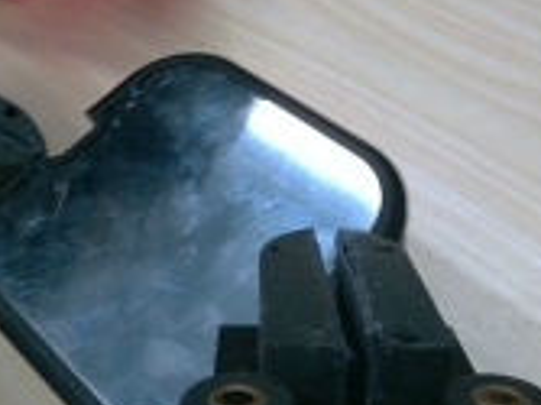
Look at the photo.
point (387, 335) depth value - 8 centimetres
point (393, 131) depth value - 25 centimetres
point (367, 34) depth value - 28 centimetres
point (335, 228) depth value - 11 centimetres
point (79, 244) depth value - 13 centimetres
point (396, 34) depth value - 28 centimetres
